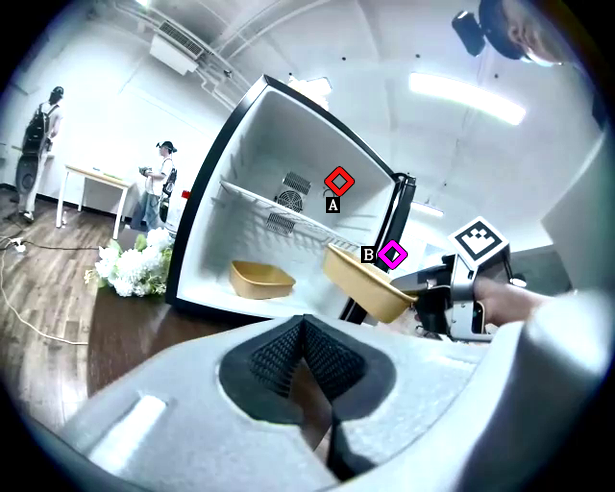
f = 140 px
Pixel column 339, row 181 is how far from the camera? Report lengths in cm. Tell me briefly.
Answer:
Measured from the camera, pixel column 339, row 181 is 46.6 centimeters away.
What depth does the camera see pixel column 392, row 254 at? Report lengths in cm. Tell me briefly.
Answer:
Relative to the camera, pixel column 392, row 254 sits at a depth of 33.2 centimeters.
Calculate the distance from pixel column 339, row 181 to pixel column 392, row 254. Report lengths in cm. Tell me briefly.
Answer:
The estimated distance from pixel column 392, row 254 to pixel column 339, row 181 is 29.3 centimeters.
